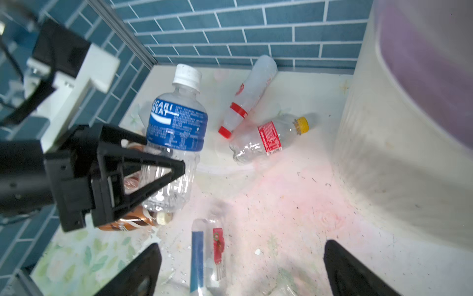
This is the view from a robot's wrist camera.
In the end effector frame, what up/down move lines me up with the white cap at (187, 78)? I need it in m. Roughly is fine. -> up 0.07 m
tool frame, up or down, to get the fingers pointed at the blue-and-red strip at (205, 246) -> down
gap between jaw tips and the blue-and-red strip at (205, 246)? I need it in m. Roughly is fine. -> 0.25 m
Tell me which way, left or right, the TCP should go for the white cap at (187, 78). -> left
